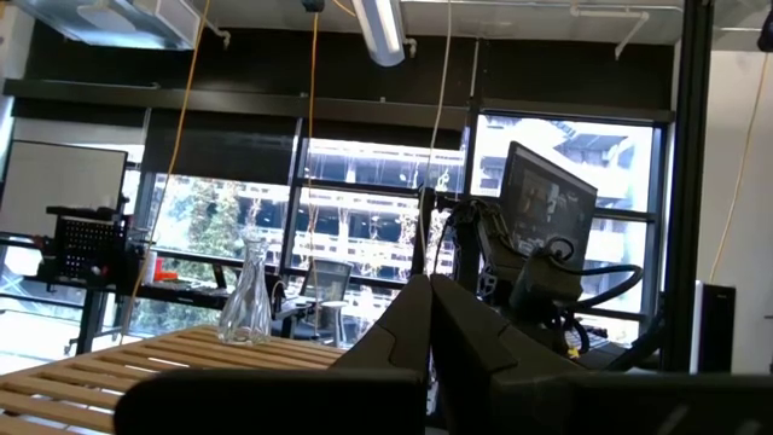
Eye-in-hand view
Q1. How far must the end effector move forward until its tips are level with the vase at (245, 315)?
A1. Roughly 310 millimetres.

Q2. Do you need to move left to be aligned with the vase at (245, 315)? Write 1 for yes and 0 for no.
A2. 1

